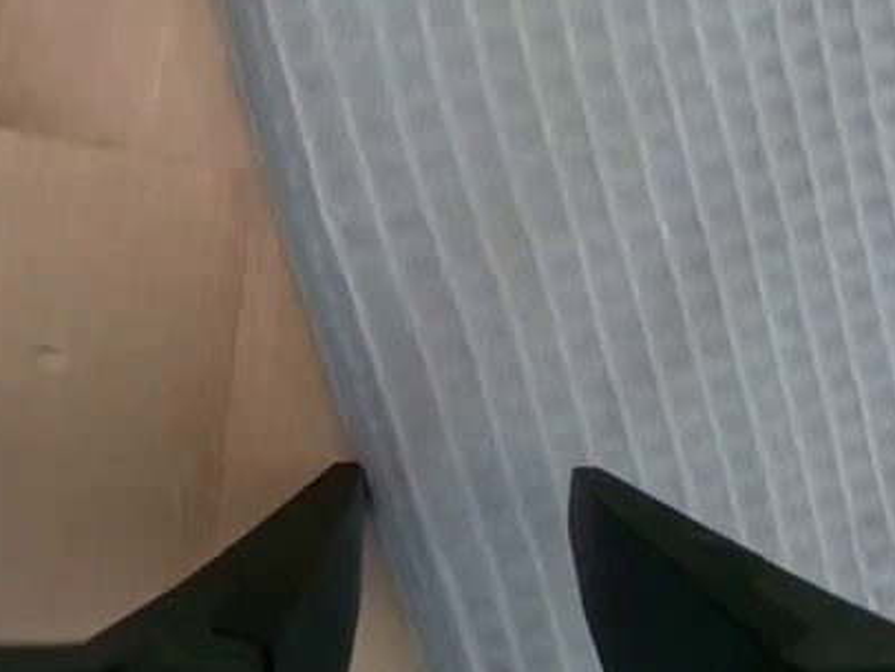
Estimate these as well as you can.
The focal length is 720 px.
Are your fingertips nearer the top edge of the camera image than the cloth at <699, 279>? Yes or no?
no
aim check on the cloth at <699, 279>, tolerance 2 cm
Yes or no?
no
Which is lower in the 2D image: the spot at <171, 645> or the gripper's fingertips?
the spot at <171, 645>
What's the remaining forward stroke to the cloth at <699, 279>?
about 20 mm
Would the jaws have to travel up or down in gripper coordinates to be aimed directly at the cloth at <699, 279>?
up
